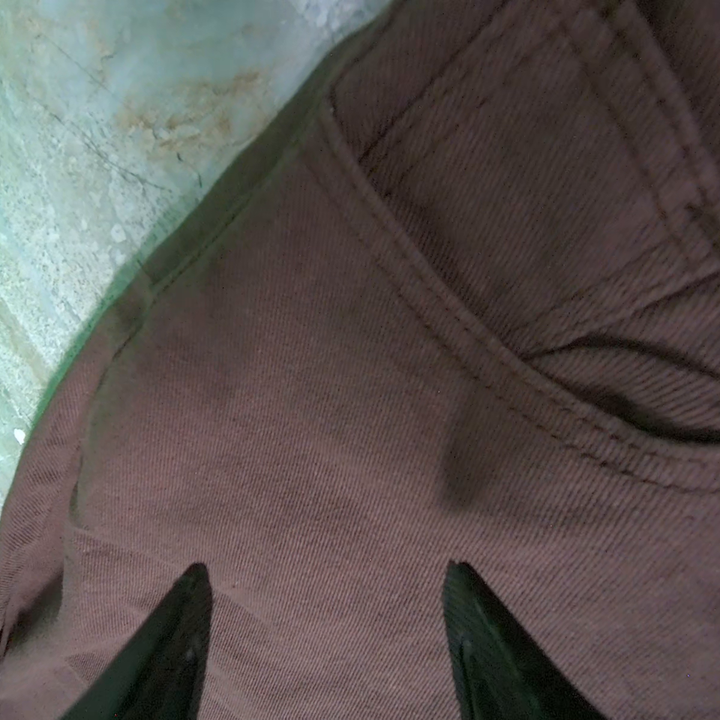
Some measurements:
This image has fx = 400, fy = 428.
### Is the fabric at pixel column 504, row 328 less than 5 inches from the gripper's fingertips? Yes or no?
Yes.

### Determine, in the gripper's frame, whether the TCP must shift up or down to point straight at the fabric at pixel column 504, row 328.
Up.

